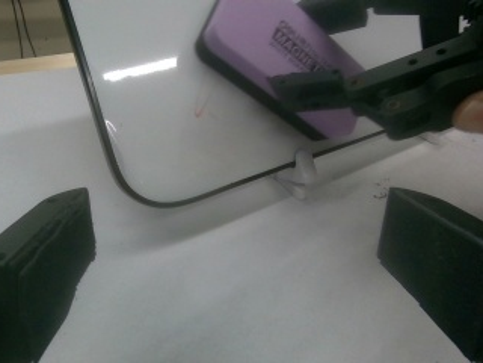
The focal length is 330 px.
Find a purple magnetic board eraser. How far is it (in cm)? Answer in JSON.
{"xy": [263, 41], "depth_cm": 18.1}
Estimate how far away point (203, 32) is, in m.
0.179
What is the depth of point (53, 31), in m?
1.277
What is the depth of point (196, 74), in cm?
19.3
